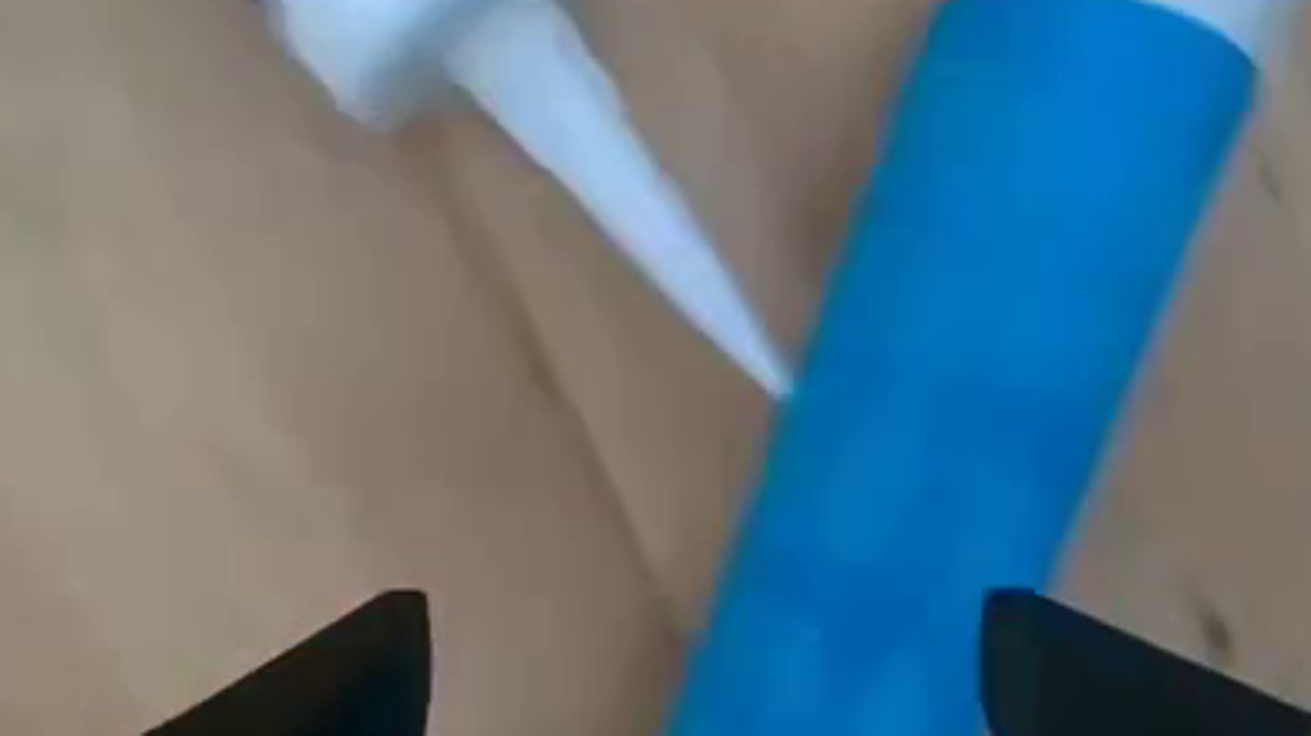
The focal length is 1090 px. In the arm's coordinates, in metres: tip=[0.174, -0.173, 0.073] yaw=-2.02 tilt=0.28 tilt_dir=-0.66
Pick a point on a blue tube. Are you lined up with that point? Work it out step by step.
Blue tube: at (1070, 109)
Spot straight below the gripper: (643, 529)
Offset right in the image ≈ 0.055 m
Offset up in the image ≈ 0.064 m
Image right, in the arm's axes = (cos(yaw), sin(yaw)) = (cos(-2.02), sin(-2.02)) = (-0.434, -0.901)
Image up, in the arm's axes = (-sin(yaw), cos(yaw)) = (0.901, -0.434)
Move = offset right × image right + offset up × image up = 0.055 × (-0.434, -0.901) + 0.064 × (0.901, -0.434) = (0.034, -0.077) m
Goal = tip + move = (0.174, -0.173) + (0.034, -0.077) = (0.208, -0.250) m
Length of the move = √(0.034² + (-0.077)²) = 0.084 m
Lined up (within 0.02 m)? 0.084 ≥ 0.02, so no
